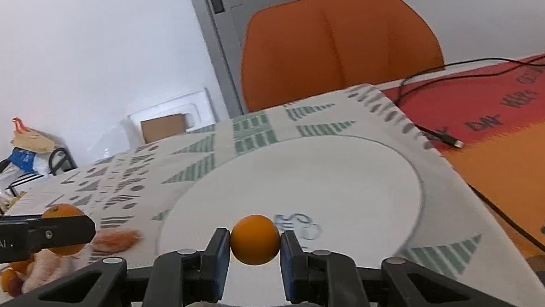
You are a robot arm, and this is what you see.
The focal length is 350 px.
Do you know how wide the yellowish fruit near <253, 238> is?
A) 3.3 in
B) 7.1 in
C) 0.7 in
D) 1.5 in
C)
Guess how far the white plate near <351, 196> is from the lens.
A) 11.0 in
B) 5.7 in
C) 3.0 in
A)
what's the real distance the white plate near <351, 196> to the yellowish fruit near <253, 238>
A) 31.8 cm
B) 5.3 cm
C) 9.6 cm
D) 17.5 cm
D)
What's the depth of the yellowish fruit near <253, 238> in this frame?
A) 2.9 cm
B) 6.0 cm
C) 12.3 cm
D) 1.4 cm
C)
